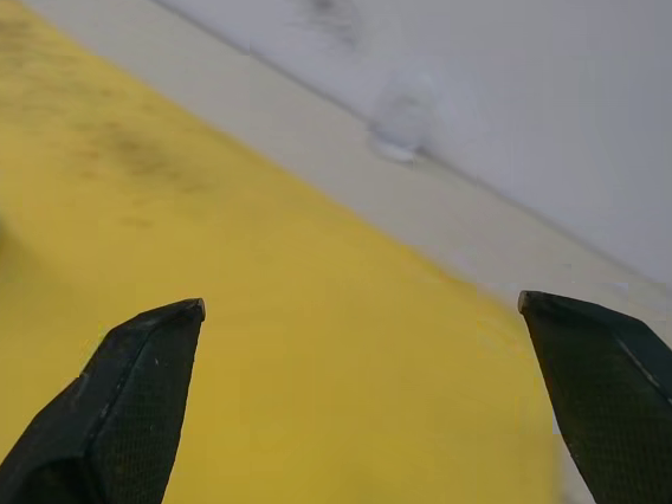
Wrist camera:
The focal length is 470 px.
The estimated depth of point column 407, row 155 from the camera is 22 in.
From point column 650, row 385 to point column 147, row 153 it is 15 in.
Point column 127, row 448 and point column 651, row 379 sit about 3 in from each other.
The range from the camera to point column 637, row 338 is 3 in.
Out of point column 651, row 379 and point column 157, row 122, the one further from the camera is point column 157, row 122.
Point column 147, row 153 appears at a camera distance of 14 in.
The distance of point column 637, row 338 from point column 407, row 155 is about 20 in.
